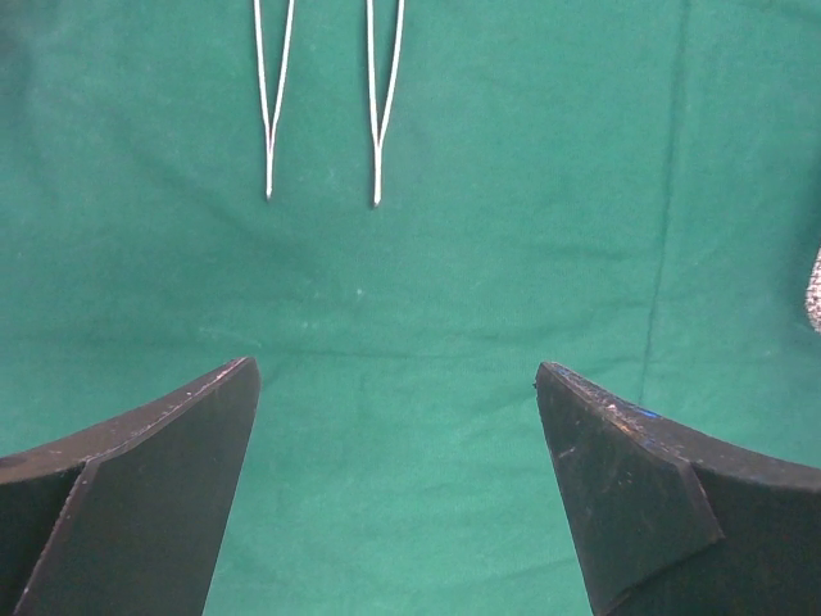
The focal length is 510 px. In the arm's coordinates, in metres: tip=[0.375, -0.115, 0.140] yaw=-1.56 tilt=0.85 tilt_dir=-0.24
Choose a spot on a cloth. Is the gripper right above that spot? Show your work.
Cloth: pixel (513, 257)
Going straight down, the gripper lands at: (337, 332)
Gap right in the image ~ 0.097 m
Gap up in the image ~ 0.040 m
Image right, in the arm's axes = (cos(yaw), sin(yaw)) = (cos(-1.56), sin(-1.56)) = (0.011, -1.000)
Image up, in the arm's axes = (-sin(yaw), cos(yaw)) = (1.000, 0.011)
Move = gap right * image right + gap up * image up = 0.097 * (0.011, -1.000) + 0.040 * (1.000, 0.011) = (0.041, -0.097) m
New position = tip + move = (0.375, -0.115) + (0.041, -0.097) = (0.416, -0.212) m
Distance to move = sqrt(0.041**2 + (-0.097)**2) = 0.105 m
Lined up (within 0.02 m)? 0.105 >= 0.02, so no
